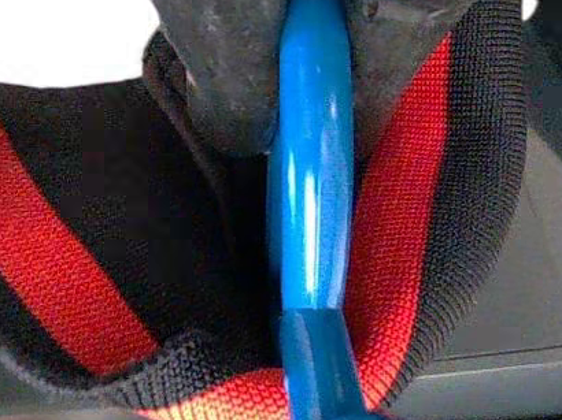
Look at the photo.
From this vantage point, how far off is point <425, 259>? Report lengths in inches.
3 inches.
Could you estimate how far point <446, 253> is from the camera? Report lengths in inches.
3 inches.
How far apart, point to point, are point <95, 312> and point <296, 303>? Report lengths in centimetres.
3 centimetres.
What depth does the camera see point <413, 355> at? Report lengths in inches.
3 inches.
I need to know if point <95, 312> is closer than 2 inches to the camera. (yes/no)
No.
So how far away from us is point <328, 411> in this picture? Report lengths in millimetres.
63 millimetres.
